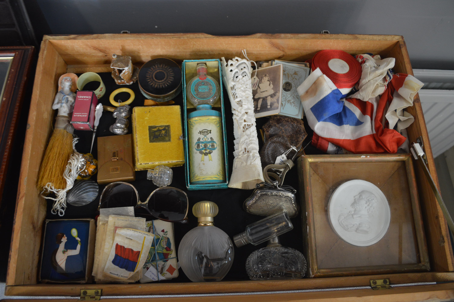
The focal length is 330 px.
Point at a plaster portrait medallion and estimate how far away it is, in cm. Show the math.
Position in the image: (359, 213)
Edges: (344, 182), (374, 243)
Size in the image = √((374 - 344)² + (243 - 182)²) = 68 px
Actual size ≈ 10.8 cm
Distance = focal length × actual size / size in the image = 330 × 10.8 / 68 = 52.4 cm
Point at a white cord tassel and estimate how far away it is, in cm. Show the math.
Position in the image: (70, 183)
Edges: (51, 213), (78, 138)
Size in the image = √((78 - 51)² + (213 - 138)²) = 80 px
Actual size ≈ 12.9 cm
Distance = focal length × actual size / size in the image = 330 × 12.9 / 80 = 53.2 cm
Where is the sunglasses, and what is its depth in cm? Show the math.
Position in the image: (154, 203)
Edges: (101, 193), (188, 208)
Size in the image = √((188 - 101)² + (208 - 193)²) = 88 px
Actual size ≈ 14.5 cm
Distance = focal length × actual size / size in the image = 330 × 14.5 / 88 = 54.4 cm
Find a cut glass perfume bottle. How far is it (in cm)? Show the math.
Position in the image: (206, 247)
Edges: (205, 201), (206, 281)
Size in the image = √((206 - 205)² + (281 - 201)²) = 80 px
Actual size ≈ 12.0 cm
Distance = focal length × actual size / size in the image = 330 × 12.0 / 80 = 49.5 cm
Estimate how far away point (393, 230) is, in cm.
53.1
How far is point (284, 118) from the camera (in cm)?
60.2
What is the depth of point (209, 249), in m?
0.496
